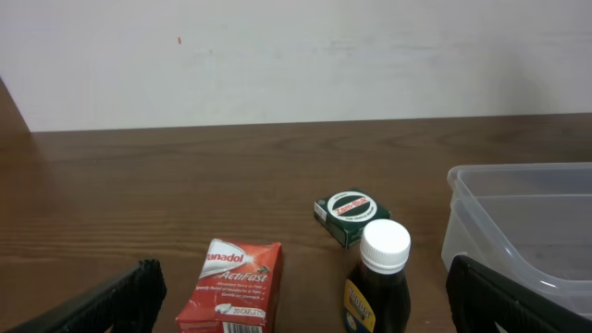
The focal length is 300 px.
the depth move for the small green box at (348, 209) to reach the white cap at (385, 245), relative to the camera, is closer
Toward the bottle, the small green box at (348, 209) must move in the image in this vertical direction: down.
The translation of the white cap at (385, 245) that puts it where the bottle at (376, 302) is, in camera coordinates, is 0.000 metres left, 0.042 metres down and 0.017 metres forward.
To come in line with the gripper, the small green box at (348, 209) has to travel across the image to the left.
